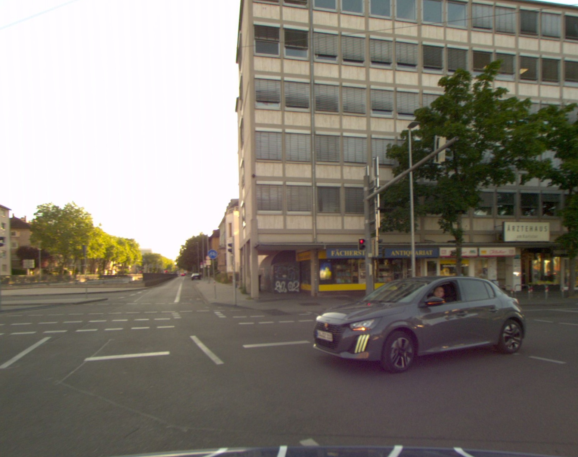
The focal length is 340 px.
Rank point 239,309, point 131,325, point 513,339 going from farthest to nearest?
point 239,309
point 131,325
point 513,339

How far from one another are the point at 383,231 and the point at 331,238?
3.29 meters

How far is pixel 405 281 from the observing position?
21.8 m

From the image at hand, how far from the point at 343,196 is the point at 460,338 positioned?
16.3m

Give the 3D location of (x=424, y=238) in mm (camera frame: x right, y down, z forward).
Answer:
(8633, 726, 21978)

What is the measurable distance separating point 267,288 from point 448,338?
2228cm

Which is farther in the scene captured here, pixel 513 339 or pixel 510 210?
pixel 510 210

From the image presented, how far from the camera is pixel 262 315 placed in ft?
45.0

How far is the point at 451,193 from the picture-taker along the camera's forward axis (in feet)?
57.0

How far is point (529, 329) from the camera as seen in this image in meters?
6.05

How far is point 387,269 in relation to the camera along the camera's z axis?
71.5 ft

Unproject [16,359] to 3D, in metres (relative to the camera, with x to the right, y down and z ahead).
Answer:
(-5.40, 2.59, 6.36)

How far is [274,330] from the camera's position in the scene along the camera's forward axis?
984 cm

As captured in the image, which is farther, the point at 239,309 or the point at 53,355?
the point at 239,309

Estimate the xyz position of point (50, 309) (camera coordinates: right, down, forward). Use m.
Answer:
(-11.28, 3.84, 15.54)

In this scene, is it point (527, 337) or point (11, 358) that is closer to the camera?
point (527, 337)

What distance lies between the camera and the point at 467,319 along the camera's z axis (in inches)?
217

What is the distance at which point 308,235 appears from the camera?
67.1ft

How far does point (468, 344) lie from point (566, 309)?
49.1 feet

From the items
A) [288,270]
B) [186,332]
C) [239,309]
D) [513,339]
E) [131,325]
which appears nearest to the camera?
[513,339]

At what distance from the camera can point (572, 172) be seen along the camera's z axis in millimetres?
16692

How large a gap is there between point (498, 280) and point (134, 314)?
24.1 metres

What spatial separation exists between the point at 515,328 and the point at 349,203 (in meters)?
15.6
